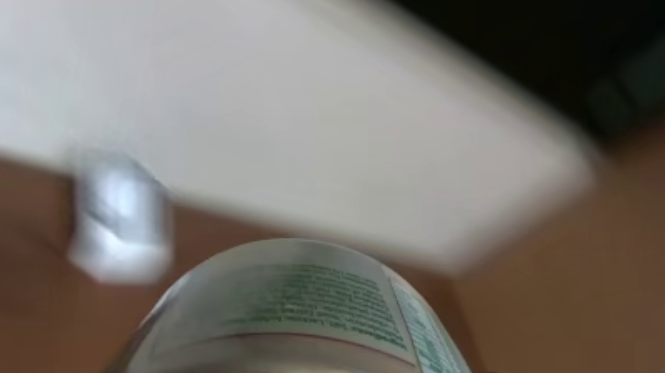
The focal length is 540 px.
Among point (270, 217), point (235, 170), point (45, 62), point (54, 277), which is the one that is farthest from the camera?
point (270, 217)

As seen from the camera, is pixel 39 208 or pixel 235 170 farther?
pixel 235 170

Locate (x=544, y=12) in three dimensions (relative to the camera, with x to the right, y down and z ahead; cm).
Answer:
(32.4, -26.9, 89.9)

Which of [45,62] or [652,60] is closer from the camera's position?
[45,62]

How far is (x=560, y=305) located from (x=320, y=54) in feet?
2.239

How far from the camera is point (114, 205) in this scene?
598 mm

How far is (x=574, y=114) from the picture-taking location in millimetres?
1083

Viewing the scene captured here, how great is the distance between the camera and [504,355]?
1.073m

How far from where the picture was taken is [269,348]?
0.068 meters

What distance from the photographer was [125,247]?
0.588 metres

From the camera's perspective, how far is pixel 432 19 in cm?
83.1

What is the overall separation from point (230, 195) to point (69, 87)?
30.5 centimetres

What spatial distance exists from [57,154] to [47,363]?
10.14 inches

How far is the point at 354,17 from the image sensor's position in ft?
2.061

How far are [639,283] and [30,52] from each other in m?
0.957

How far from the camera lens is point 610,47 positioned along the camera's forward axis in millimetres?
1007

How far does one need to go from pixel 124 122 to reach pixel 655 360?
87.9cm

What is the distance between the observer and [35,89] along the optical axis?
551 mm

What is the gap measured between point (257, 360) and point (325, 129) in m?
0.691

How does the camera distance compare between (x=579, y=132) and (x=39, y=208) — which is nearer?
(x=39, y=208)

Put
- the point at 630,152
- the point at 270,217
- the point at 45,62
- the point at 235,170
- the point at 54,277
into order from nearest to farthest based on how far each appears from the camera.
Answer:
1. the point at 45,62
2. the point at 54,277
3. the point at 235,170
4. the point at 270,217
5. the point at 630,152

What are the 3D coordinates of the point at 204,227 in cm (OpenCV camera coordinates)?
(-19.1, 6.0, 78.3)

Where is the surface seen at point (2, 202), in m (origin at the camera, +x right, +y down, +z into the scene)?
(-0.381, 0.017, 0.582)
